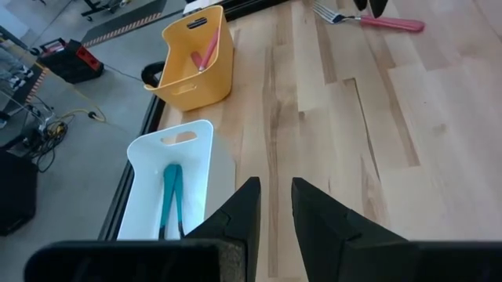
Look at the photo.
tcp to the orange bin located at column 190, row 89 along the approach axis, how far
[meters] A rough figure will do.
0.33 m
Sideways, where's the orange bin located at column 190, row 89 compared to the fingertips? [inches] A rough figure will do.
Left 5 in
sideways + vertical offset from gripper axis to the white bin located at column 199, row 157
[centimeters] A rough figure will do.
Left 9 cm and down 10 cm
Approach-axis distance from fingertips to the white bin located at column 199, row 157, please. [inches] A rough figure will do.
10 in
